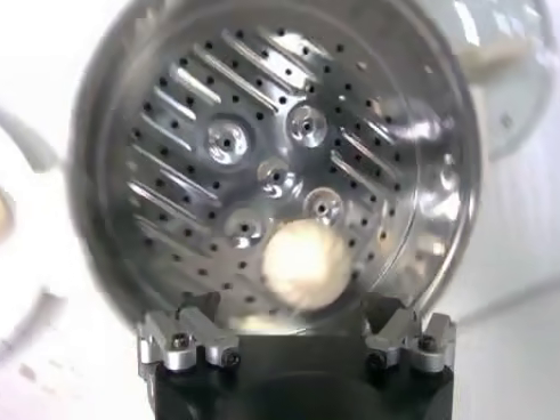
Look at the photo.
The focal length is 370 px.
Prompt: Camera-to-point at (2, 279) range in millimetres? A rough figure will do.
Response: 402 mm

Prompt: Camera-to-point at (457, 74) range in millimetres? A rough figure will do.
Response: 304 mm

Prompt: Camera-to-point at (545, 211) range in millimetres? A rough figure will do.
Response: 628 mm

